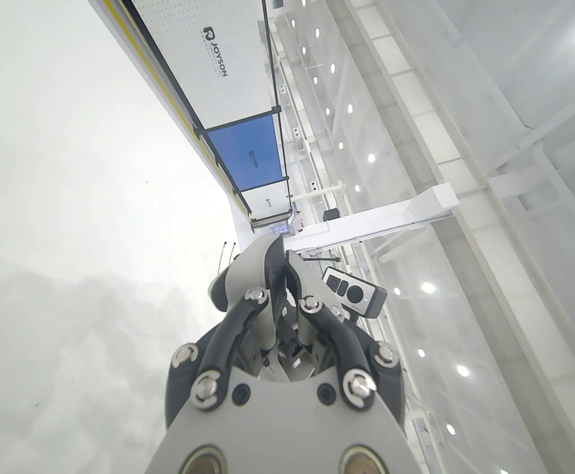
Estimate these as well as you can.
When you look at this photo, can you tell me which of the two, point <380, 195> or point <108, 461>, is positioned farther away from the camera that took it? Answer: Point <380, 195>.
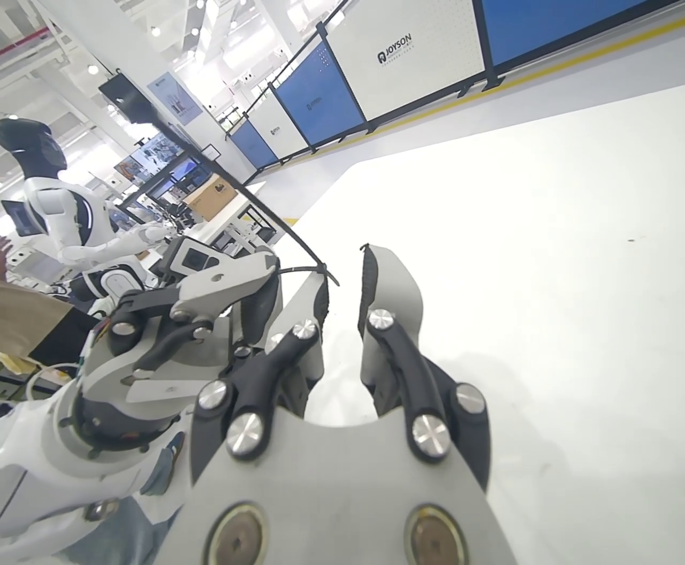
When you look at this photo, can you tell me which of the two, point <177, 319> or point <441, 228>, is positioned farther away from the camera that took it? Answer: Point <441, 228>.
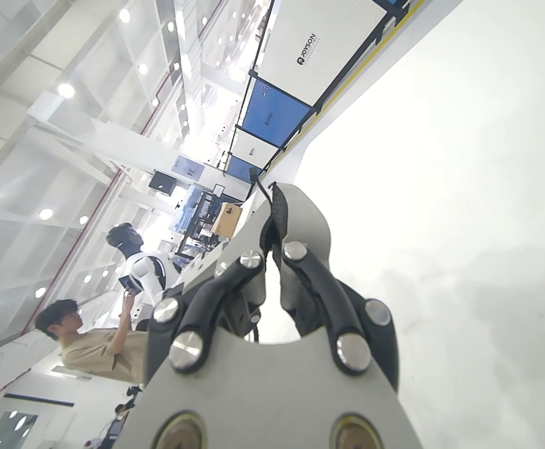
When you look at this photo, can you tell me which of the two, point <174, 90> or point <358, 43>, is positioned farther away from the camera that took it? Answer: Point <174, 90>.
